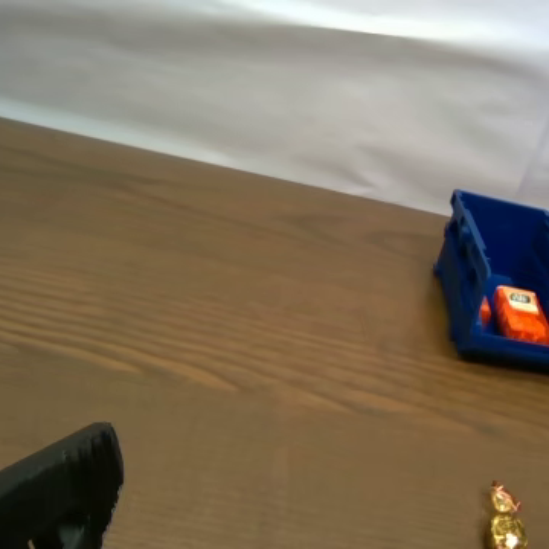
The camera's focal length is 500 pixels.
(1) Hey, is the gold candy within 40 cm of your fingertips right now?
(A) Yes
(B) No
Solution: A
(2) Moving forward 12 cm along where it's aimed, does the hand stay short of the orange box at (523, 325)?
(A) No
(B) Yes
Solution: B
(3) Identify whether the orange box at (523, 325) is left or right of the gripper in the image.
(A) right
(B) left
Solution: A
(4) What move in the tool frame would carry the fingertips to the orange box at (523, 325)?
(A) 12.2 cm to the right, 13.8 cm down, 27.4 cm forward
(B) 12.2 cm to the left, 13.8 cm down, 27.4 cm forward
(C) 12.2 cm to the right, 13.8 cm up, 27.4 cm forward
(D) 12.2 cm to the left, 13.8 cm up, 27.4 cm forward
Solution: A
